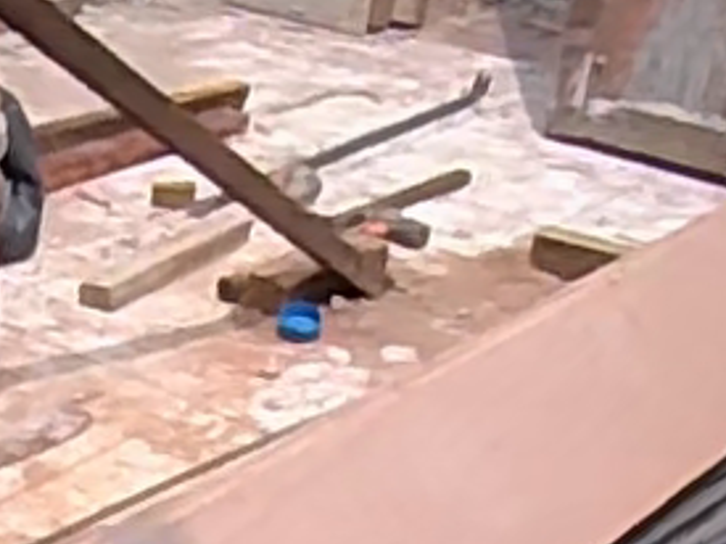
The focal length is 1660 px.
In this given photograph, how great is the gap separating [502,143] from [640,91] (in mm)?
245

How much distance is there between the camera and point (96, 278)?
218.0 cm

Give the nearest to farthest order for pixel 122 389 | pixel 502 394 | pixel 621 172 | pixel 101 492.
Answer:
pixel 502 394 → pixel 101 492 → pixel 122 389 → pixel 621 172

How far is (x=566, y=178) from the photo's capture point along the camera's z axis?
2638 millimetres

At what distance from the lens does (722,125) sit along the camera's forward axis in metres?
2.685

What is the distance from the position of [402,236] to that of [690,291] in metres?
0.722

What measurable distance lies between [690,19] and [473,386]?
144.8cm

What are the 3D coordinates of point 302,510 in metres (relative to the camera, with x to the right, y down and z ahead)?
(-0.046, 0.180, 1.243)

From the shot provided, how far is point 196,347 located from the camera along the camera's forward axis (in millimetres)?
2035

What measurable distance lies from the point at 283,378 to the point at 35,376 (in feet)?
0.967

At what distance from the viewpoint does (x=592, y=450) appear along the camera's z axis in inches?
58.00

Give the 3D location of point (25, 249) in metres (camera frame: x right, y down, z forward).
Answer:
(-0.461, -0.031, 2.253)

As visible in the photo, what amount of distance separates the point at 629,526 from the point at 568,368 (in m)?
0.163

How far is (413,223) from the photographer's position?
2.391 meters

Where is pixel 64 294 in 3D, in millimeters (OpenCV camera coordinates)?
(-388, 29, 2147)

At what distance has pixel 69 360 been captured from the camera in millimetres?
2003

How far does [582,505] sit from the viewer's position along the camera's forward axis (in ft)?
4.660

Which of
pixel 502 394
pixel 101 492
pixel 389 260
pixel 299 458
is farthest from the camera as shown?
pixel 389 260

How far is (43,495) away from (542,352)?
55.1 centimetres

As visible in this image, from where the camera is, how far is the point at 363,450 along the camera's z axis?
132.2cm

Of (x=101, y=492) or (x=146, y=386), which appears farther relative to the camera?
(x=146, y=386)

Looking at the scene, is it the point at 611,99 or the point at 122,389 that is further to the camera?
the point at 611,99

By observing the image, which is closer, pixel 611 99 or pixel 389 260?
pixel 389 260
